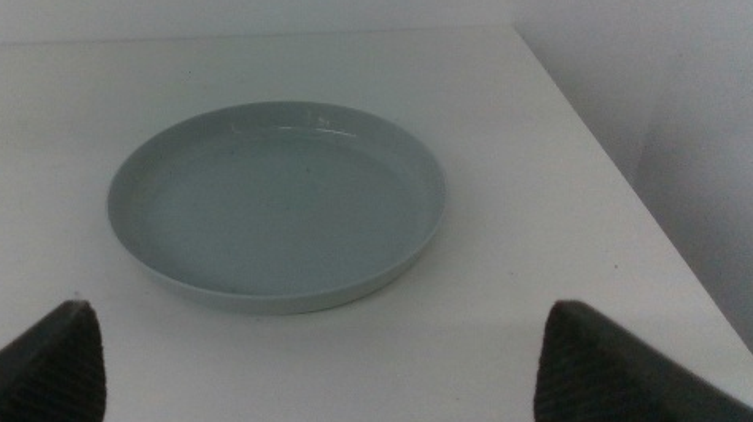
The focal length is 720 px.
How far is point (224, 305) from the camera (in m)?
0.332
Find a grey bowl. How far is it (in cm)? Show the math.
Location: (275, 203)
Edge pixels: (108, 207), (442, 207)
Apparent size = 442 − 108 = 334 px
True size ≈ 17.9 cm
Depth = focal length × true size / apparent size = 720 × 17.9 / 334 = 38.6 cm
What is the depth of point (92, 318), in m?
0.112
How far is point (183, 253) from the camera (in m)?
0.371
